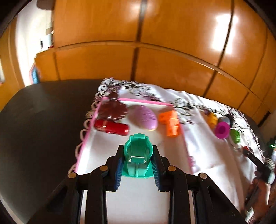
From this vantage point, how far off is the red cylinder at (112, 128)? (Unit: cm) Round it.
Looks like 20 centimeters.

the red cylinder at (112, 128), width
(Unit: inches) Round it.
The red cylinder at (112, 128): about 1 inch.

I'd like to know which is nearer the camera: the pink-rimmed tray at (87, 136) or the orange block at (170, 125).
The pink-rimmed tray, it seems.

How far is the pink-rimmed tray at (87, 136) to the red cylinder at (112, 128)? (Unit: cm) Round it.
Around 5 centimeters, point to point.

